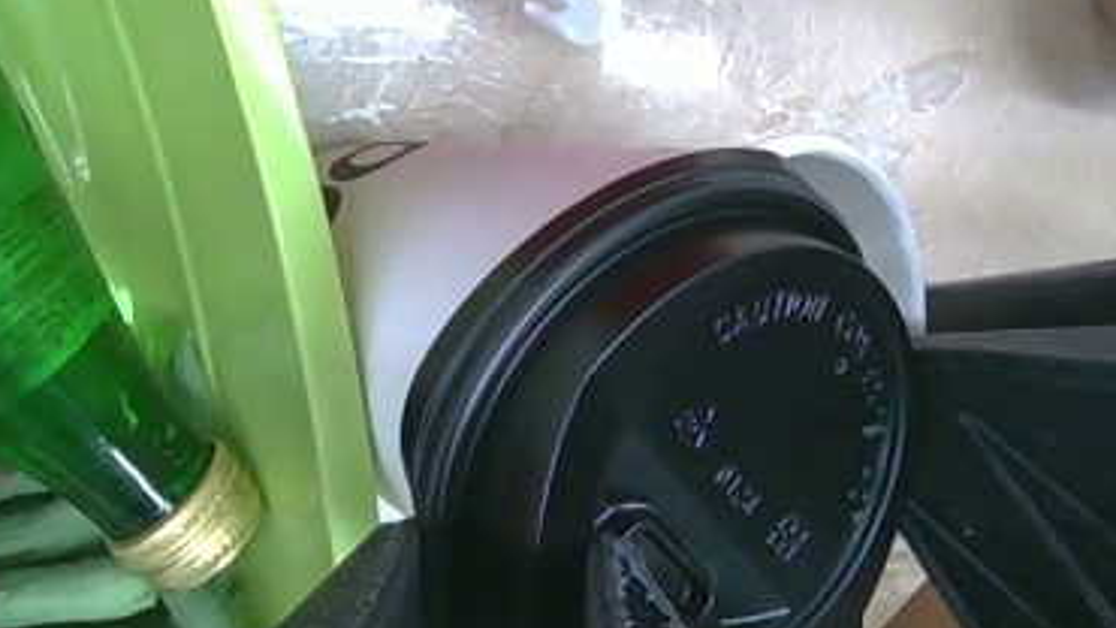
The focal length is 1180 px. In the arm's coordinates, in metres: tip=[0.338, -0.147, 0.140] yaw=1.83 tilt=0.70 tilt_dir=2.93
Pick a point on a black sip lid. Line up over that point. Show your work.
Black sip lid: pixel (674, 372)
Spot straight below the gripper: (503, 554)
Error right in the picture ≈ 0.020 m
Error up in the picture ≈ 0.024 m
Picture right, in the arm's axes = (cos(yaw), sin(yaw)) = (cos(1.83), sin(1.83)) = (-0.256, 0.967)
Picture up, in the arm's axes = (-sin(yaw), cos(yaw)) = (-0.967, -0.256)
Move = error right · picture right + error up · picture up = 0.020 · (-0.256, 0.967) + 0.024 · (-0.967, -0.256) = (-0.028, 0.013) m
New position = tip + move = (0.338, -0.147) + (-0.028, 0.013) = (0.310, -0.134) m
Distance to move = √((-0.028)² + 0.013²) = 0.031 m
Lined up already (within 0.02 m)? 0.031 ≥ 0.02, so no
